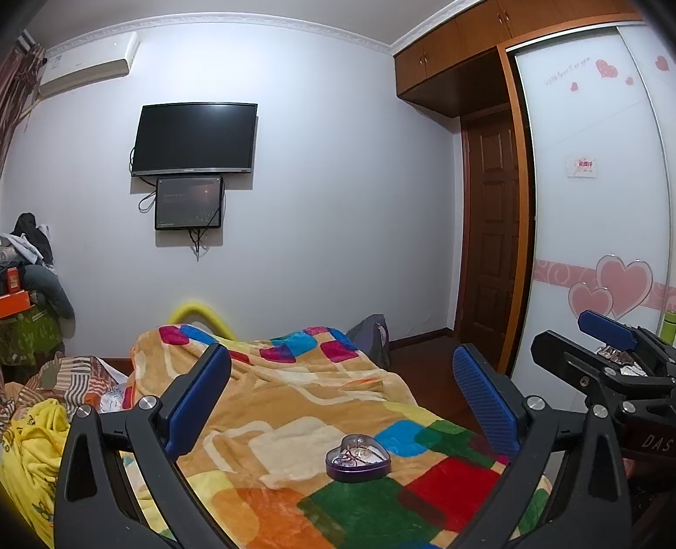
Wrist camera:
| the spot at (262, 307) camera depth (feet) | 5.2 |
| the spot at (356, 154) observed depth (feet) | 5.6 |
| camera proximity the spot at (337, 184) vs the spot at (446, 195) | spot at (337, 184) |
